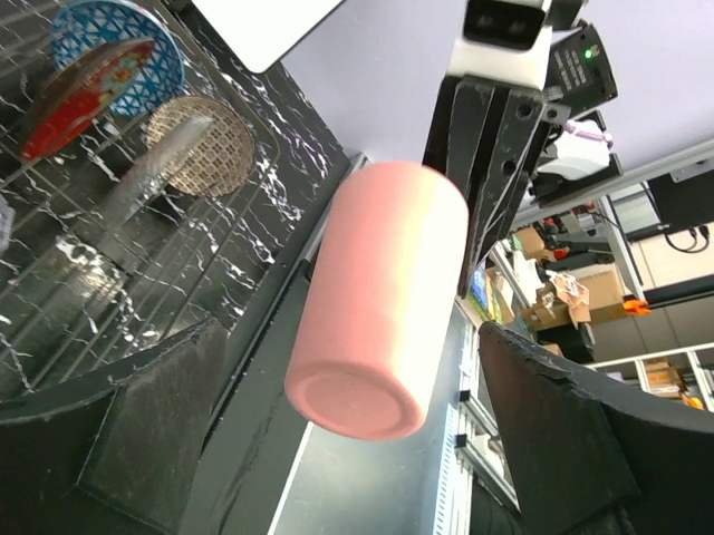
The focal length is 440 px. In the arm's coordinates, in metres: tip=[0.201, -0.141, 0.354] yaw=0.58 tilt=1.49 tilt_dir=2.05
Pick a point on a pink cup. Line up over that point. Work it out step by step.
Pink cup: at (365, 359)
Spot straight below the gripper: (8, 446)
Error right in the image: about 0.015 m
Error up in the image: about -0.005 m (measured in the arm's xy plane; from this camera angle, the point appears above the landing spot)
Image right, in the arm's axes = (cos(yaw), sin(yaw)) = (cos(0.58), sin(0.58)) = (0.836, 0.548)
Image up, in the arm's axes = (-sin(yaw), cos(yaw)) = (-0.548, 0.836)
Move = error right * image right + error up * image up = 0.015 * (0.836, 0.548) + (-0.005) * (-0.548, 0.836) = (0.015, 0.004) m
Target = tip + move = (0.201, -0.141) + (0.015, 0.004) = (0.216, -0.137) m
Length of the move = sqrt(0.015^2 + 0.004^2) = 0.016 m
Lined up already (within 0.02 m)? 0.016 < 0.02, so yes
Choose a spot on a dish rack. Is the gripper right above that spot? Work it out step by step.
Dish rack: at (83, 307)
Spot straight below the gripper: (8, 446)
Error right in the image: about 0.011 m
Error up in the image: about 0.127 m
Image right, in the arm's axes = (cos(yaw), sin(yaw)) = (cos(0.58), sin(0.58)) = (0.836, 0.548)
Image up, in the arm's axes = (-sin(yaw), cos(yaw)) = (-0.548, 0.836)
Move = error right * image right + error up * image up = 0.011 * (0.836, 0.548) + 0.127 * (-0.548, 0.836) = (-0.060, 0.112) m
Target = tip + move = (0.201, -0.141) + (-0.060, 0.112) = (0.141, -0.029) m
Length of the move = sqrt((-0.060)^2 + 0.112^2) = 0.127 m
Lined up (within 0.02 m)? 0.127 >= 0.02, so no
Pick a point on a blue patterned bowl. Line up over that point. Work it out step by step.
Blue patterned bowl: at (85, 25)
Spot straight below the gripper: (8, 446)
Error right in the image: about -0.103 m (measured in the arm's xy plane; from this camera angle, the point appears right of the landing spot)
Error up in the image: about 0.354 m
Image right, in the arm's axes = (cos(yaw), sin(yaw)) = (cos(0.58), sin(0.58)) = (0.836, 0.548)
Image up, in the arm's axes = (-sin(yaw), cos(yaw)) = (-0.548, 0.836)
Move = error right * image right + error up * image up = -0.103 * (0.836, 0.548) + 0.354 * (-0.548, 0.836) = (-0.280, 0.239) m
Target = tip + move = (0.201, -0.141) + (-0.280, 0.239) = (-0.079, 0.098) m
Length of the move = sqrt((-0.280)^2 + 0.239^2) = 0.368 m
Lined up already (within 0.02 m)? 0.368 >= 0.02, so no
